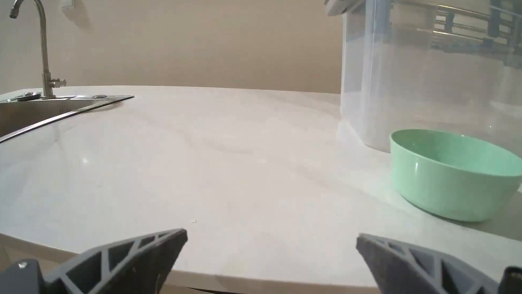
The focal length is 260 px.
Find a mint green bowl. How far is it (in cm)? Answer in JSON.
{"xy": [457, 176], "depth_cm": 16.5}
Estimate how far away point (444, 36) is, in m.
0.269
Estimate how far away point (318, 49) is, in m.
1.099
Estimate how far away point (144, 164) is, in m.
0.263
